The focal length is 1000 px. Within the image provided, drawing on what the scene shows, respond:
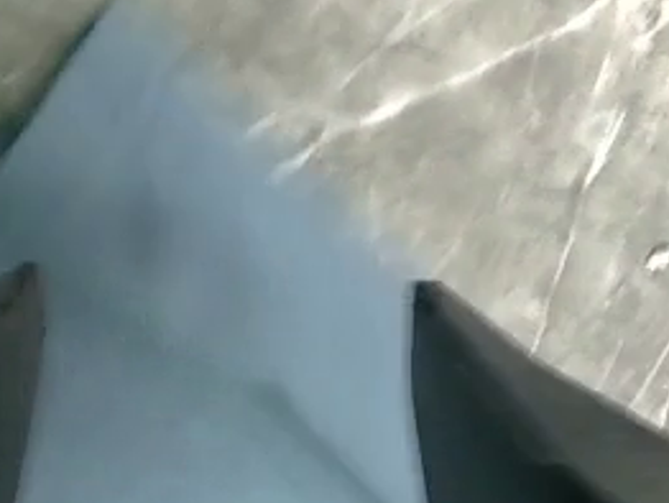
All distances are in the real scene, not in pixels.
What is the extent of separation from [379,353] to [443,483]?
207 millimetres

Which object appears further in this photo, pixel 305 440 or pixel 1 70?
pixel 305 440

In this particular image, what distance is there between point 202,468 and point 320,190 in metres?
0.089

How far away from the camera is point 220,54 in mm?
270

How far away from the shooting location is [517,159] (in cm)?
35.1

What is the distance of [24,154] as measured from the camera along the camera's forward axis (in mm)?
242

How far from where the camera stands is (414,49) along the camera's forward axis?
31.2cm

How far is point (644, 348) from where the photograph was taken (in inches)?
16.55

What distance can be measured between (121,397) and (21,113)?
0.083 m

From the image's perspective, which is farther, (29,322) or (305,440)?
(305,440)

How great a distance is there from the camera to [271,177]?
28.9 cm

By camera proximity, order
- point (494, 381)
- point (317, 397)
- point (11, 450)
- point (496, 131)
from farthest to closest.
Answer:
point (496, 131), point (317, 397), point (11, 450), point (494, 381)

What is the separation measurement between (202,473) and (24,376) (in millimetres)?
169

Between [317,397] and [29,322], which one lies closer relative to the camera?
[29,322]

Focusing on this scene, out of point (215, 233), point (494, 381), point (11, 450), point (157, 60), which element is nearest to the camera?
point (494, 381)

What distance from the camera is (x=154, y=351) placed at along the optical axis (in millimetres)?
277

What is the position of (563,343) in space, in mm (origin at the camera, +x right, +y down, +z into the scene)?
(85, 34, 387)

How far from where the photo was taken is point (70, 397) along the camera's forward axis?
26.4 cm

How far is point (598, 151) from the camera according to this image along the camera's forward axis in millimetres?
377

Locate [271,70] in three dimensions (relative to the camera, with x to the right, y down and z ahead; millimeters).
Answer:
(-18, -52, 281)

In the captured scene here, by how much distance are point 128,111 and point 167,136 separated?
14 millimetres

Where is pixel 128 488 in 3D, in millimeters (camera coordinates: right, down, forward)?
(-58, 66, 282)

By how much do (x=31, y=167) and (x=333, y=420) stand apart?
0.433 feet
